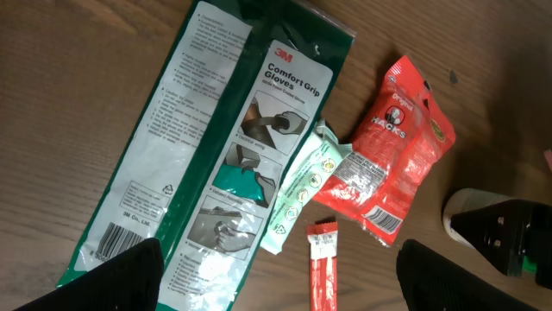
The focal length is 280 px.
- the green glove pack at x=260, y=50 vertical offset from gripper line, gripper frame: up 4.8 centimeters
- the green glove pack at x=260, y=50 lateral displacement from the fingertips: left 1.4 centimeters
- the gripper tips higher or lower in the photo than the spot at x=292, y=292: higher
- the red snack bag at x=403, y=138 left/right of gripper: right
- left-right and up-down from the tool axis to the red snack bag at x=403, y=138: right 11.8 centimeters; down 2.8 centimeters
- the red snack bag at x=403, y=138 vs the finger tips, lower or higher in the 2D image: higher
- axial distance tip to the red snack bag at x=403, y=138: 17.2 centimeters
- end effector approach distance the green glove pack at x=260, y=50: 17.7 centimeters
